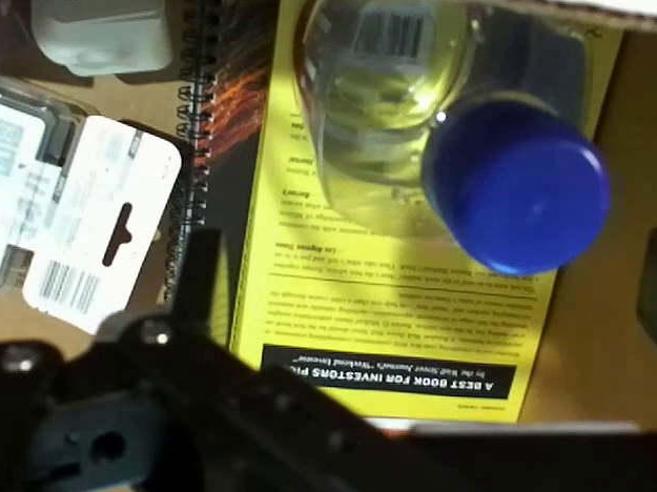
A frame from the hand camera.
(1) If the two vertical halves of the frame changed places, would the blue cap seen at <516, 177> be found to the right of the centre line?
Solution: no
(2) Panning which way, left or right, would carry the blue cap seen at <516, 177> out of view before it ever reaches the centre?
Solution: left
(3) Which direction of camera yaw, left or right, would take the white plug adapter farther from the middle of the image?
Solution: right
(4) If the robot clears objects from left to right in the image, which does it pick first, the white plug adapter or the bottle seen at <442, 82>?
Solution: the white plug adapter
